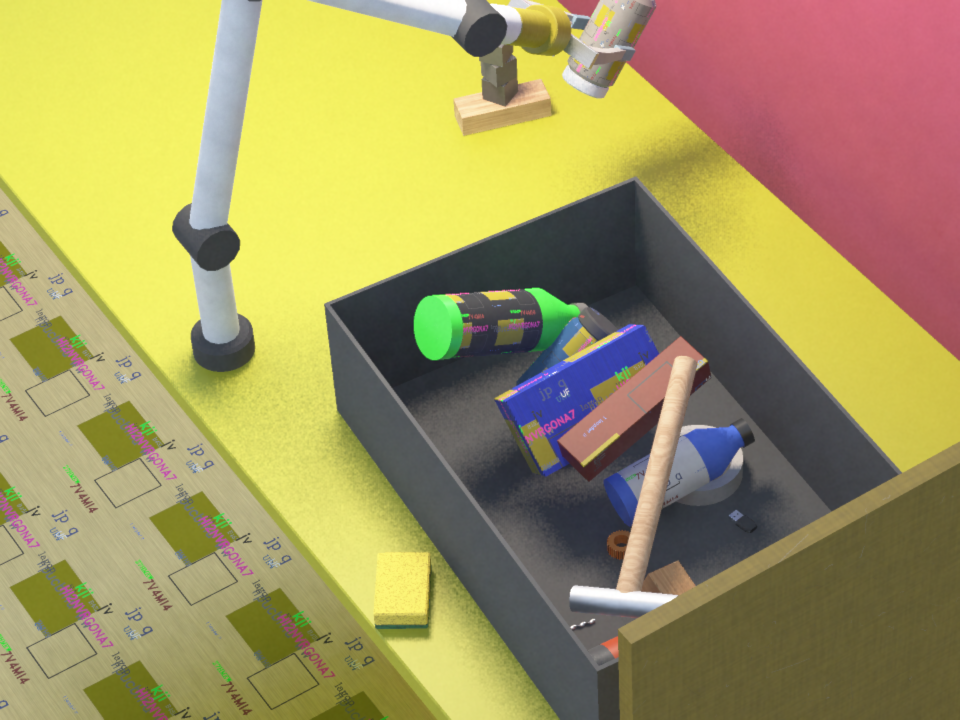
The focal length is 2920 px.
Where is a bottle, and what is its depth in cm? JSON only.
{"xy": [490, 323], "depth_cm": 315.7}
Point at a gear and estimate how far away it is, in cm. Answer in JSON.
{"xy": [616, 540], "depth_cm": 317.0}
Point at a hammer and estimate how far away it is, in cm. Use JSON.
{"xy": [645, 511], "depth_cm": 298.8}
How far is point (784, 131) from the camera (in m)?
3.62
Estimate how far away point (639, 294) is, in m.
3.45
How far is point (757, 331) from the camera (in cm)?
318.8
